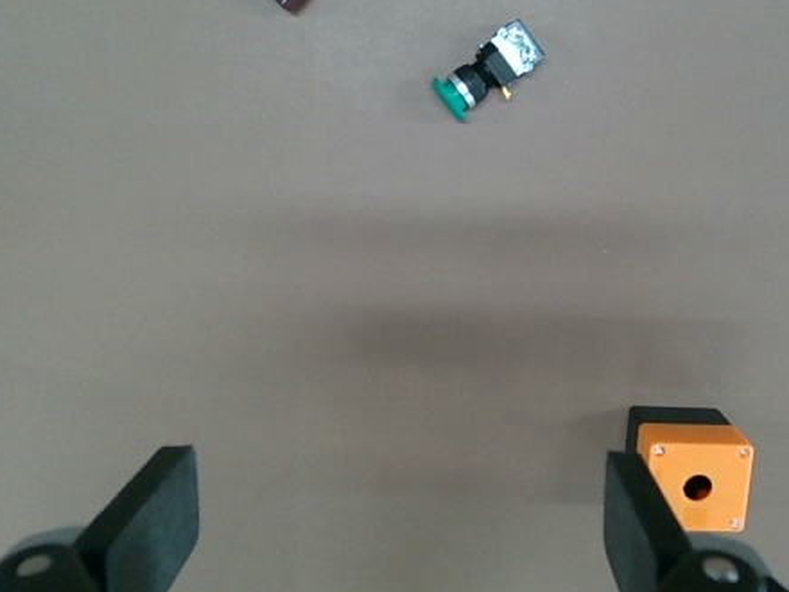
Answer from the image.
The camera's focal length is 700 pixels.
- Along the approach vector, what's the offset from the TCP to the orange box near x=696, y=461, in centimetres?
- 32.9 centimetres
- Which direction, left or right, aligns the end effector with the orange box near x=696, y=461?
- Right
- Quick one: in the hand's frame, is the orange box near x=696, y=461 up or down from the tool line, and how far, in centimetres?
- 16.4 centimetres down
